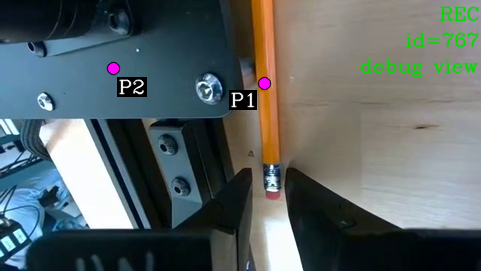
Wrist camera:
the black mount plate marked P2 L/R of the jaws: left
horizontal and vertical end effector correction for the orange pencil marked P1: left by 2 millimetres, up by 43 millimetres
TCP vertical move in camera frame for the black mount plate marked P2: up
